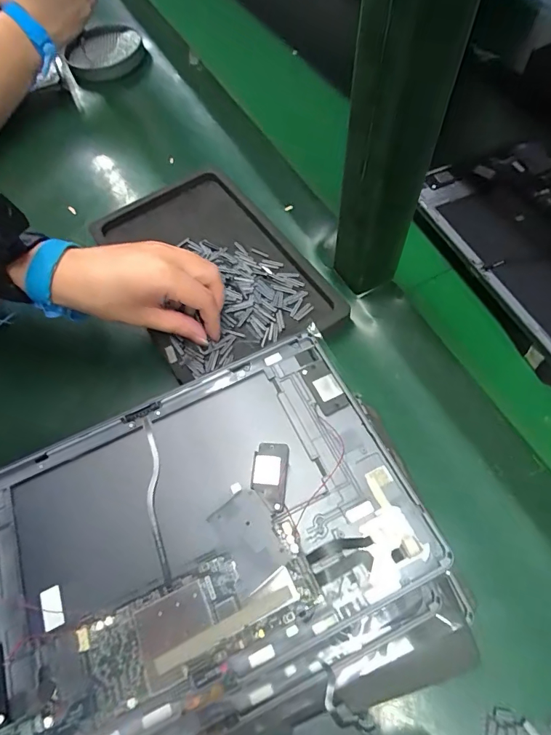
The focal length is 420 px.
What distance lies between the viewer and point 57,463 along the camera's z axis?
0.272m

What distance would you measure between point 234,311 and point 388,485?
206 mm

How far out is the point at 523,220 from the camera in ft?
1.316

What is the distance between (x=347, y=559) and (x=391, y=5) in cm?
28.4

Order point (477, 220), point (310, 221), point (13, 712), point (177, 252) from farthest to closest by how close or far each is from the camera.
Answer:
point (310, 221) → point (477, 220) → point (177, 252) → point (13, 712)

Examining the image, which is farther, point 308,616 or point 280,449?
point 280,449

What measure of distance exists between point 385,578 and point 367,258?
23.6cm

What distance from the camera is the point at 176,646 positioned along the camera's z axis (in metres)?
0.212

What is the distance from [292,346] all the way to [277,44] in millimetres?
555

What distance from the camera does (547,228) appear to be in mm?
395

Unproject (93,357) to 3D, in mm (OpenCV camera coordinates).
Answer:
(-175, -9, 402)

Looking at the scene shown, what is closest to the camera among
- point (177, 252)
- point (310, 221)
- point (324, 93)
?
point (177, 252)

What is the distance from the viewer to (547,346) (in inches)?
13.34

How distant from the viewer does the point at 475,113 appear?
514 millimetres

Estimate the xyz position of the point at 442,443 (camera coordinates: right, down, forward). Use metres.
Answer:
(0.127, 0.058, 0.319)

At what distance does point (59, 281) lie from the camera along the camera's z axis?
1.016 feet

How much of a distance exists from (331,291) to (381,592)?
241 millimetres

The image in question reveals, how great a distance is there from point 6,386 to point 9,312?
0.069 m

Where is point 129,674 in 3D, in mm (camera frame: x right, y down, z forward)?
(-73, 153, 209)

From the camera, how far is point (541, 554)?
0.926 feet

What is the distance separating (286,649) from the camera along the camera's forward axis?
21.0 centimetres

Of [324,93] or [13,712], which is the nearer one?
[13,712]
